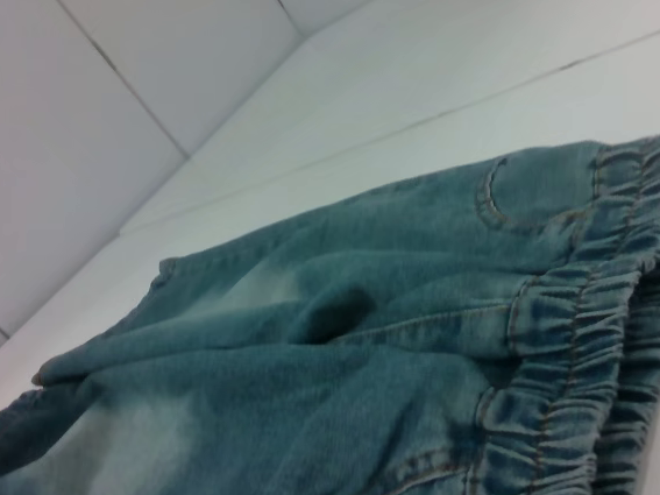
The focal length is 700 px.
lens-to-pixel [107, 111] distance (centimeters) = 103.5
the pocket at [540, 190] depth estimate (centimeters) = 33.4
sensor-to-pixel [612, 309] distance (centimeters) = 23.7
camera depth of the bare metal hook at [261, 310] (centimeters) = not in the image
